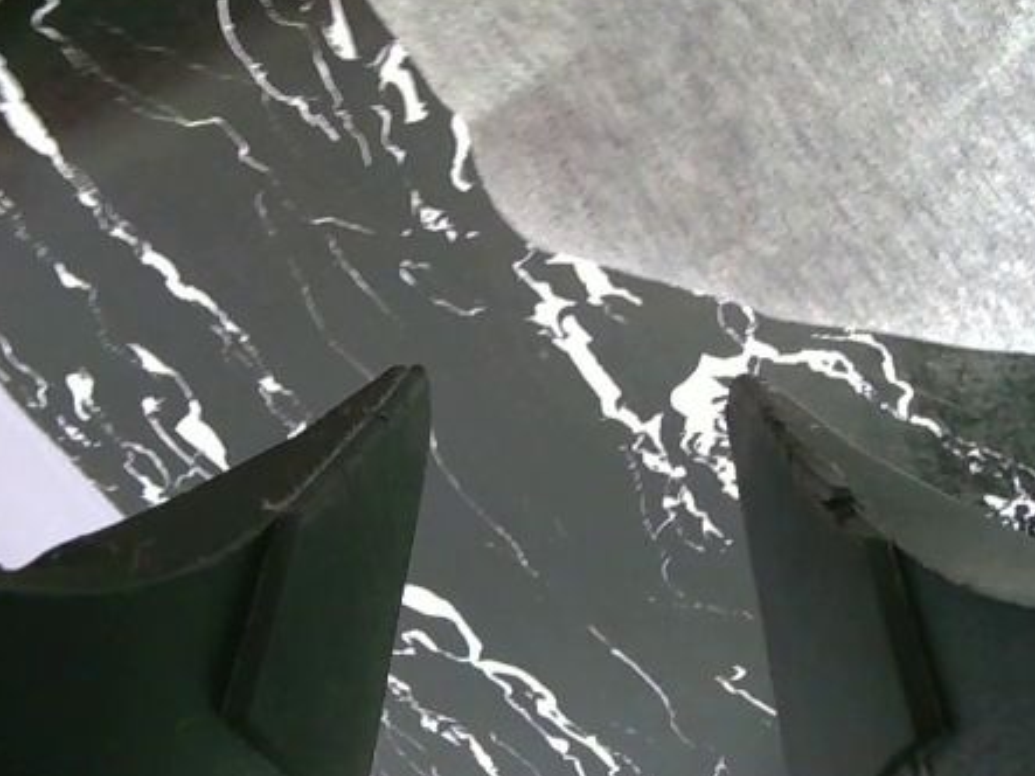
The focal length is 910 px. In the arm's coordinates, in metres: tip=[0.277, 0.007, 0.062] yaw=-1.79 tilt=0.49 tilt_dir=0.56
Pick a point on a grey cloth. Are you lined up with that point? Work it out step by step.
Grey cloth: at (891, 12)
Where the gripper would land: (668, 252)
Gap right in the picture ≈ 0.036 m
Gap up in the picture ≈ 0.054 m
Picture right, in the arm's axes = (cos(yaw), sin(yaw)) = (cos(-1.79), sin(-1.79)) = (-0.217, -0.976)
Picture up, in the arm's axes = (-sin(yaw), cos(yaw)) = (0.976, -0.217)
Move = gap right × picture right + gap up × picture up = 0.036 × (-0.217, -0.976) + 0.054 × (0.976, -0.217) = (0.045, -0.047) m
Target = tip + move = (0.277, 0.007) + (0.045, -0.047) = (0.322, -0.040) m
Distance to move = √(0.045² + (-0.047)²) = 0.065 m
Lined up (within 0.02 m)? 0.065 ≥ 0.02, so no
